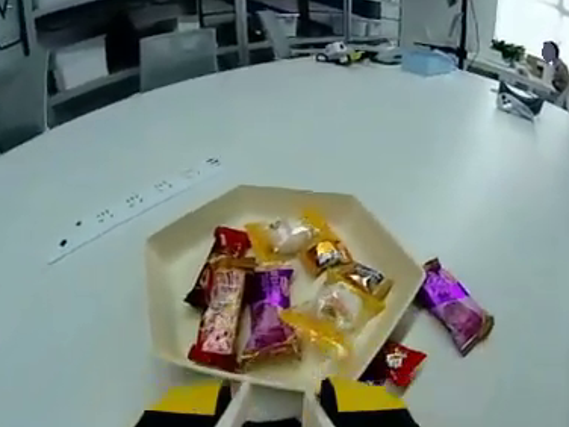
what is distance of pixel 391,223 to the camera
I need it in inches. 12.7 in.
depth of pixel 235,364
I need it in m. 0.182 m.
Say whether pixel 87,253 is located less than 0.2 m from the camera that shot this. No.
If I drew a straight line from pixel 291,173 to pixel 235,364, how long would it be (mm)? 273 mm.
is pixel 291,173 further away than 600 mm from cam No.
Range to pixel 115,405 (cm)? 16.4 cm.
